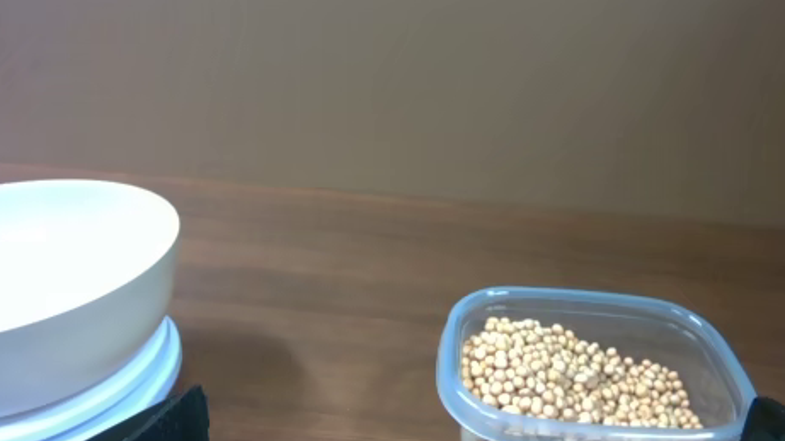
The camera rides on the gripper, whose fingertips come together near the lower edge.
[request] need to line the fingers up with the bowl at column 57, row 247, which way, left or right?
[reply] left
[request] How far in the gripper's pointing direction does the bowl at column 57, row 247 lie beyond the fingertips in cm? A rough figure will do.
[reply] roughly 24cm
